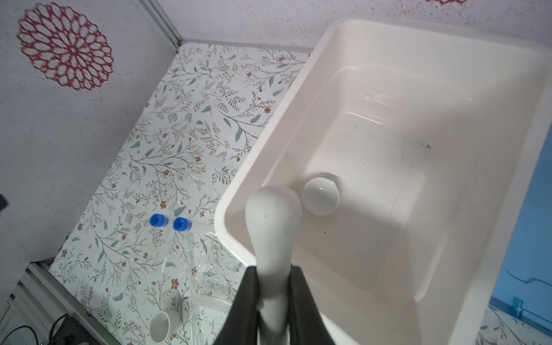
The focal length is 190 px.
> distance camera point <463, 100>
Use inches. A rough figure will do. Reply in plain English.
Seen from the camera, point <463, 100> lies at a depth of 10 inches.
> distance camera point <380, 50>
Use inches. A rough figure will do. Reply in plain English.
Seen from the camera, point <380, 50> lies at a depth of 11 inches.
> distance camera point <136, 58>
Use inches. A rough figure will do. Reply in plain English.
Seen from the camera, point <136, 58> lies at a depth of 24 inches.
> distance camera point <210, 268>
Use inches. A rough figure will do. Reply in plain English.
Seen from the camera, point <210, 268> lies at a depth of 15 inches.
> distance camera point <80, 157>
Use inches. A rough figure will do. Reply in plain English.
Seen from the camera, point <80, 157> lies at a depth of 21 inches.
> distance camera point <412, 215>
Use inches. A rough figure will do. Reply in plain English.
Seen from the camera, point <412, 215> lies at a depth of 12 inches.
